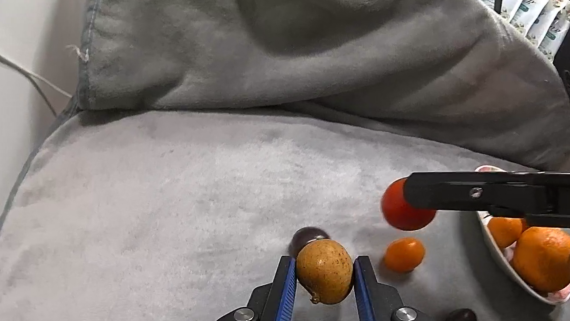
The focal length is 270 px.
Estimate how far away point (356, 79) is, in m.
0.24
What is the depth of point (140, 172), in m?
0.16
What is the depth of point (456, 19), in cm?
21.2
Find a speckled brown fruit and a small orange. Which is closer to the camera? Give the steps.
Speckled brown fruit: pixel (324, 271), depth ≈ 10.9 cm
Small orange: pixel (403, 253), depth ≈ 17.1 cm
Comparison: 10.9 < 17.1
Closer to the camera: speckled brown fruit
